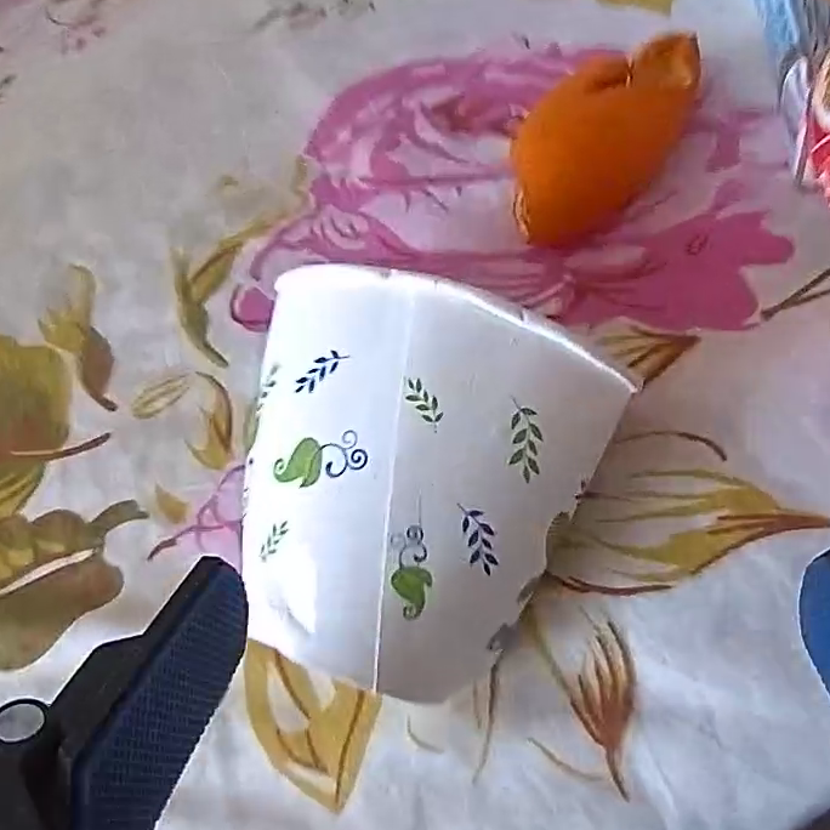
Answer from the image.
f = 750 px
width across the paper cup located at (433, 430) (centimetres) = 6.8
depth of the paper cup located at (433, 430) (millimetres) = 143
